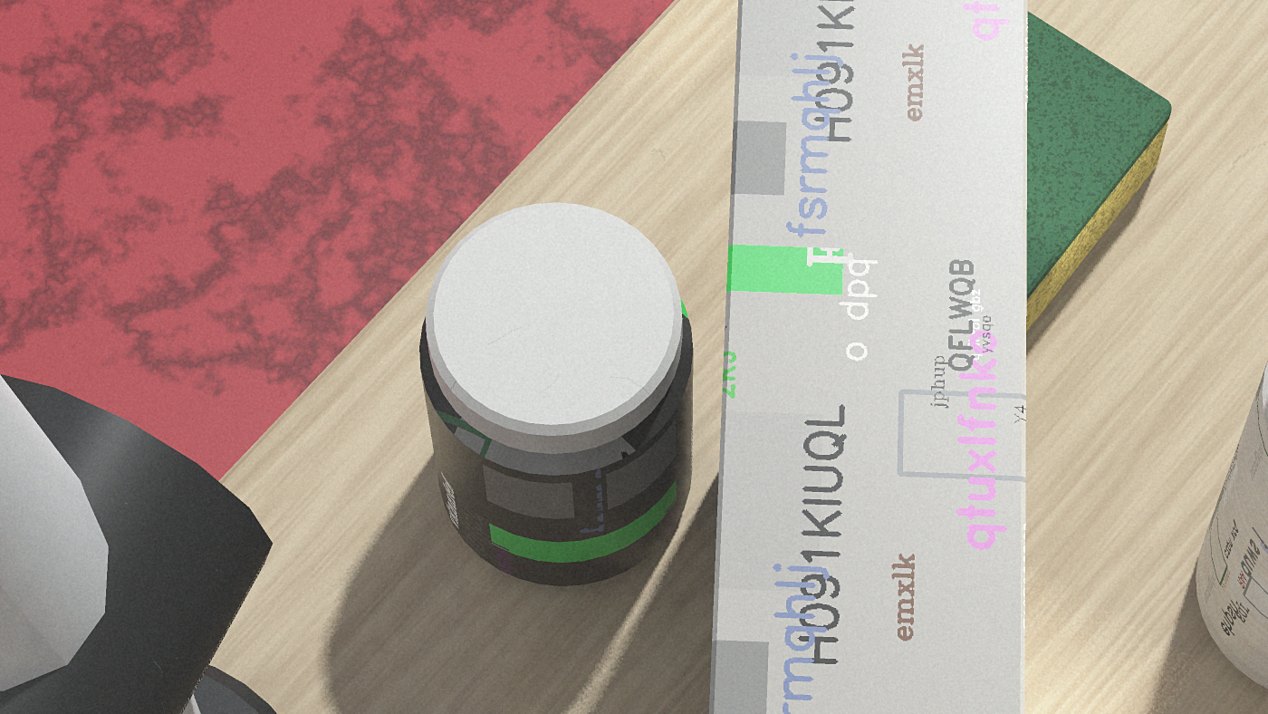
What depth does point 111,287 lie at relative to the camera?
165.9 centimetres

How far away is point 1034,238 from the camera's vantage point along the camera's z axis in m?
0.956

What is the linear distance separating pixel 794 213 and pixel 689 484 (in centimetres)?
31.5

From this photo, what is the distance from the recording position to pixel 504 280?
0.878 meters

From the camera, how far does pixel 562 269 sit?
87.9cm

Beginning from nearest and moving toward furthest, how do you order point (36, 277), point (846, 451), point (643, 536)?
point (846, 451)
point (643, 536)
point (36, 277)

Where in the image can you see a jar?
(559,393)

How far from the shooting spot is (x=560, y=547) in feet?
3.028

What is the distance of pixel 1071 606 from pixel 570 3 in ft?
2.662

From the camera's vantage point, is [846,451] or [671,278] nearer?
[846,451]

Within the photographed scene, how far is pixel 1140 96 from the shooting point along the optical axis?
0.973m

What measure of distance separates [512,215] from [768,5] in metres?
0.231

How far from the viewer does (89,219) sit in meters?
1.673

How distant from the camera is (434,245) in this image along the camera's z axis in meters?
1.665

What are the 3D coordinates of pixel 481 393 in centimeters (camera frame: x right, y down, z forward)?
(-3.6, 0.9, 86.6)

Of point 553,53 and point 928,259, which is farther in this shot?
point 553,53

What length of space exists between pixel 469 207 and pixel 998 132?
103.2 cm

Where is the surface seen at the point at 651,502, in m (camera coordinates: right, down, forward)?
(0.004, 0.036, 0.920)
